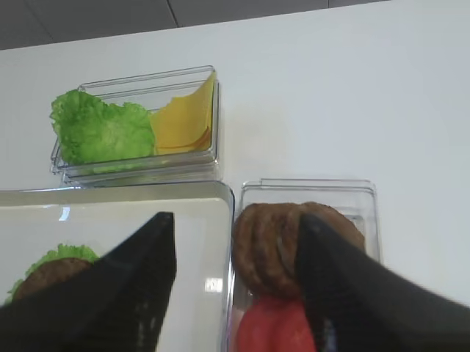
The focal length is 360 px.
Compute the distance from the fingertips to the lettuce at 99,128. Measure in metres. 0.404 m
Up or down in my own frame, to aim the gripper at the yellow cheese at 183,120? down
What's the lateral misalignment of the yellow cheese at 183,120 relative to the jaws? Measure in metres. left by 0.065 m
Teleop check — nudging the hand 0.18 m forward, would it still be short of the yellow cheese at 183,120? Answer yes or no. yes
